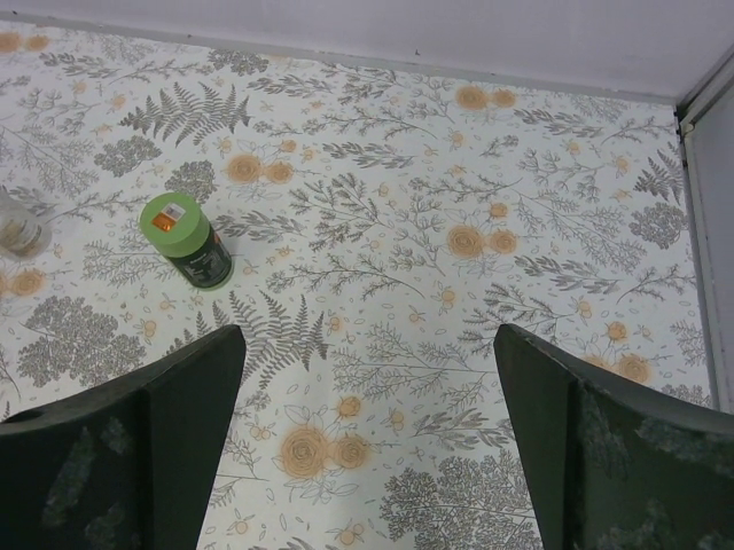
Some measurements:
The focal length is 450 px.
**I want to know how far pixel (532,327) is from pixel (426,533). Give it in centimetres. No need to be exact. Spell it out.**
Twenty-one centimetres

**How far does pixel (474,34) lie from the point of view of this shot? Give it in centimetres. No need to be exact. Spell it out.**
Fifty-five centimetres

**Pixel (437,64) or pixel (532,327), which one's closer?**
Pixel (532,327)

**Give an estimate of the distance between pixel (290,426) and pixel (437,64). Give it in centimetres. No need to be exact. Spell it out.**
Forty-eight centimetres

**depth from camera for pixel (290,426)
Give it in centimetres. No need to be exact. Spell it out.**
Forty-one centimetres

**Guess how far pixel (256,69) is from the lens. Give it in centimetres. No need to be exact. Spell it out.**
Fifty-seven centimetres

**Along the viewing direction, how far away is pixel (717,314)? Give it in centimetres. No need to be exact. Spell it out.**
Forty-five centimetres

